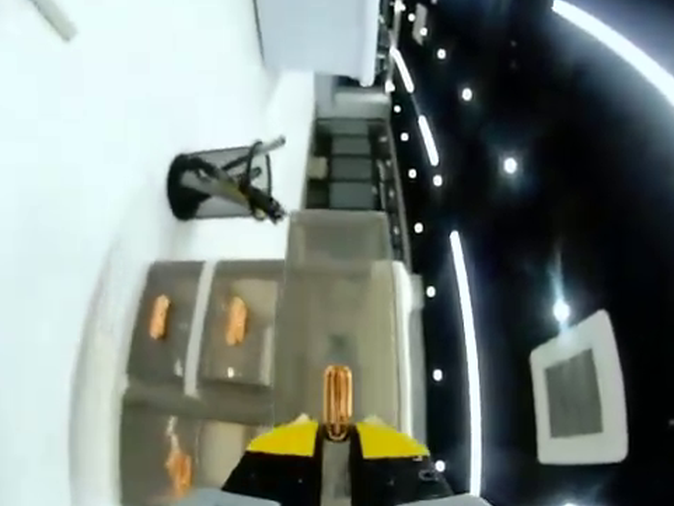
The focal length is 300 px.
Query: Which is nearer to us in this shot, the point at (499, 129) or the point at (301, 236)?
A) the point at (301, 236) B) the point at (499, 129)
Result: A)
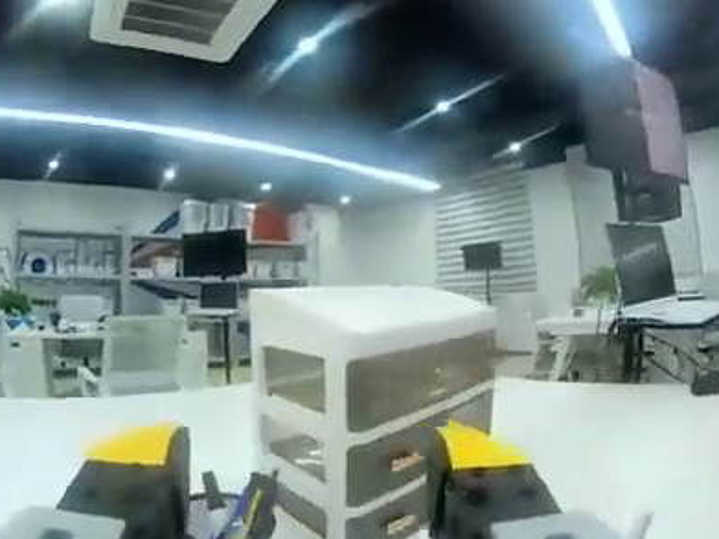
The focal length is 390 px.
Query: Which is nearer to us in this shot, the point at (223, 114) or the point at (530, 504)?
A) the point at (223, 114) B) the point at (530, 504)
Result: B)
